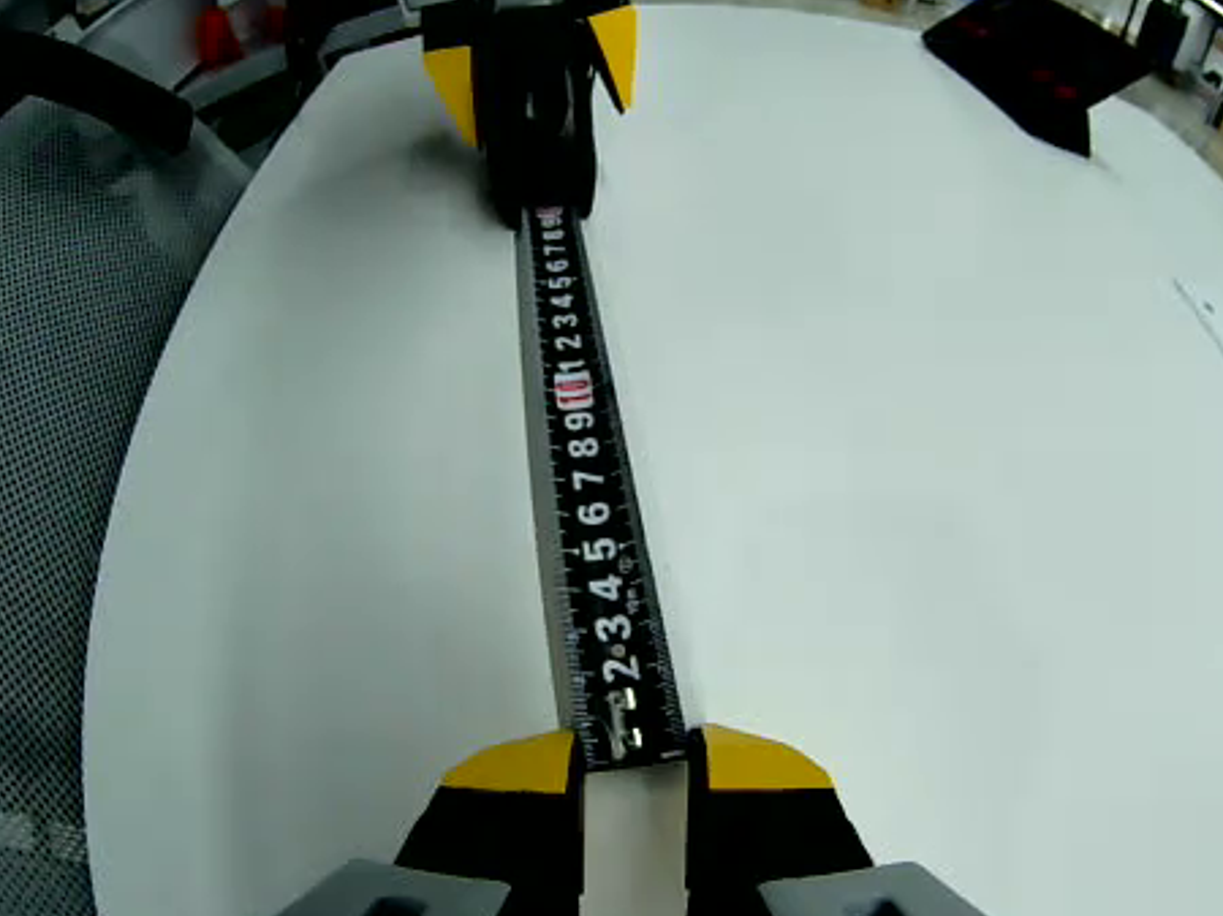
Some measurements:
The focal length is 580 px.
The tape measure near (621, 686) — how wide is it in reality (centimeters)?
2.6cm
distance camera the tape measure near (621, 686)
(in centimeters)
12.0cm
